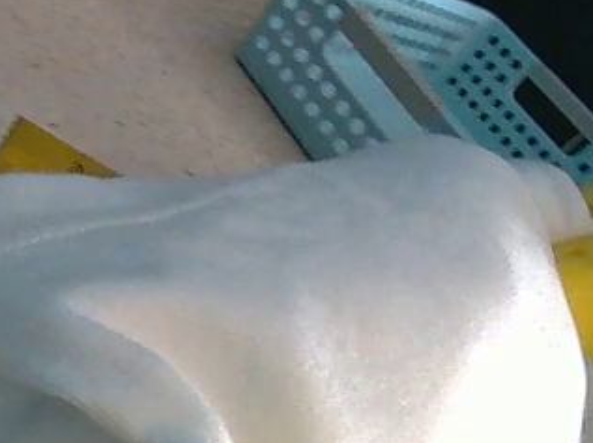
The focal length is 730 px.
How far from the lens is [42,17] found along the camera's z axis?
36.4cm

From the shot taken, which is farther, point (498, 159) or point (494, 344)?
point (498, 159)

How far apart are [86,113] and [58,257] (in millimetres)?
234

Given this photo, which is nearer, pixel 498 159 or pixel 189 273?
pixel 189 273

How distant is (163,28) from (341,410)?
366 millimetres

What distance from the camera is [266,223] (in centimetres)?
13.7

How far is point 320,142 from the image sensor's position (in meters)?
0.437

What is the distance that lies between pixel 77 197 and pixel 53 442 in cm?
4.7

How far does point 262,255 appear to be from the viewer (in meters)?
0.128

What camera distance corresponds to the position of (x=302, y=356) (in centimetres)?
11.7

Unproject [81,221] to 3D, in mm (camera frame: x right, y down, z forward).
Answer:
(-37, 0, 123)

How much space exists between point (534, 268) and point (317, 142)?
0.281 meters

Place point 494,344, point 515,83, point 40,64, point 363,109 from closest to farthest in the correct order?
1. point 494,344
2. point 40,64
3. point 363,109
4. point 515,83

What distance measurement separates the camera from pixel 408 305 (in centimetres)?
13.9

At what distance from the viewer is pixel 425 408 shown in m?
0.133

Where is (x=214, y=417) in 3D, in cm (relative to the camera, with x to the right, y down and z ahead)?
(-1.1, 2.6, 9.6)

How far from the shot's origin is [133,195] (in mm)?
135

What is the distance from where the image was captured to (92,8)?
405 millimetres

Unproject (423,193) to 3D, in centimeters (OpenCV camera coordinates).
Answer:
(2.7, -0.6, 16.3)

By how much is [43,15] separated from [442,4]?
1.097 feet

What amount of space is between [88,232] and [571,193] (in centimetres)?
13.3

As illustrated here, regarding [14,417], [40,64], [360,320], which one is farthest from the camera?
[40,64]

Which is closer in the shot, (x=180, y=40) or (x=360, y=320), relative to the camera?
(x=360, y=320)
